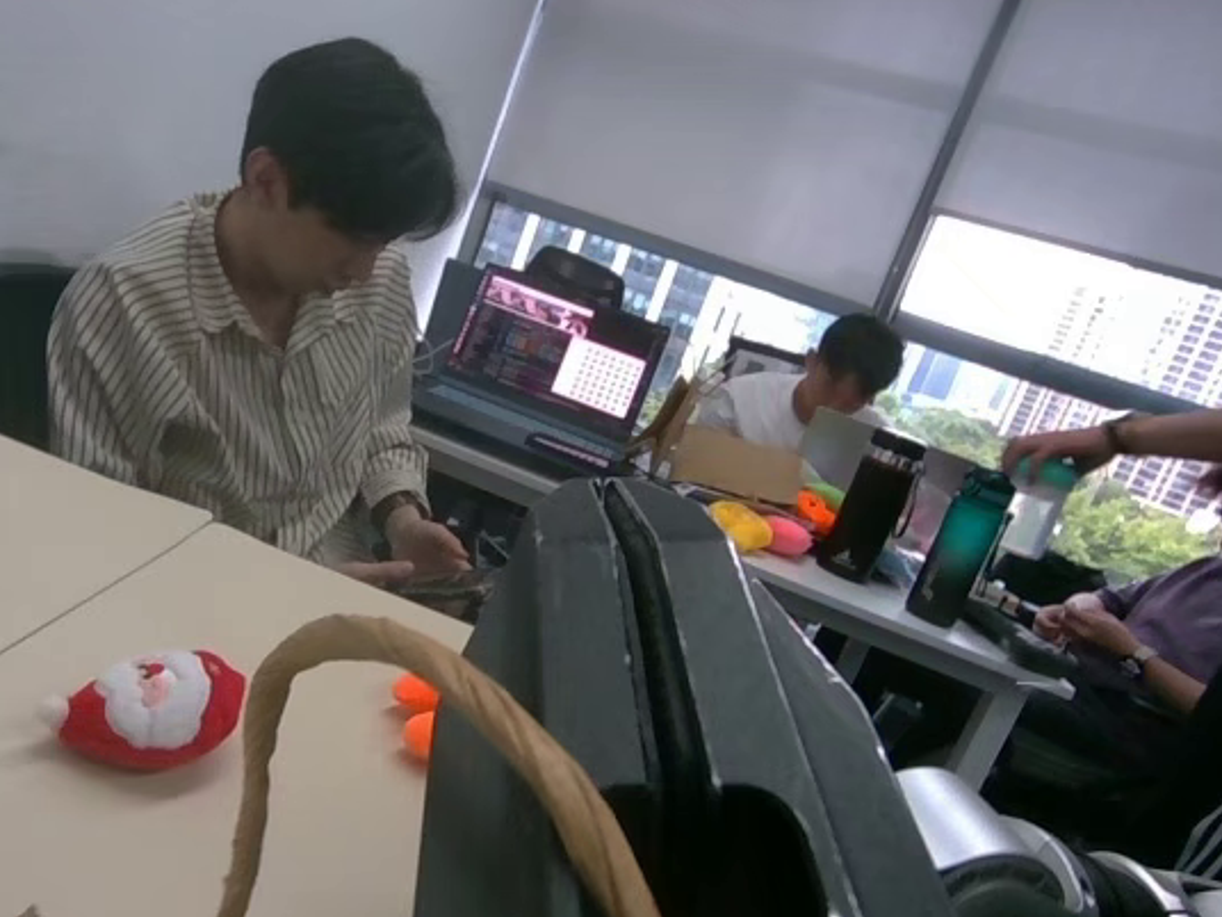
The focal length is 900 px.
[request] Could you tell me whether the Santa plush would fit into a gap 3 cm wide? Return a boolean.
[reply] False
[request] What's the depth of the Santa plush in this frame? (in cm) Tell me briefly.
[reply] 40.6 cm or so.
